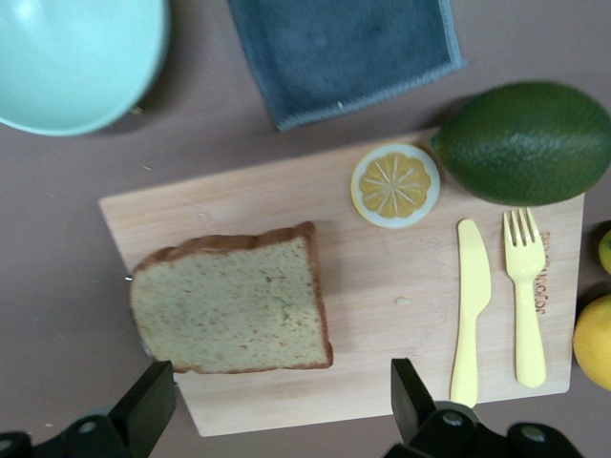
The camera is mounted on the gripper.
How far up or down in the gripper frame must the TCP shift to be aligned with the board at pixel (382,287)? I need it in centimeters.
Answer: Jog 0.3 cm up.
Does the board at pixel (382,287) lie left or right of the jaws?
Answer: Confirmed: right.
Along the approach vector, what's the offset from the TCP to the board at pixel (382,287)? I need it in centimeters.
Answer: 11.6 cm or so.
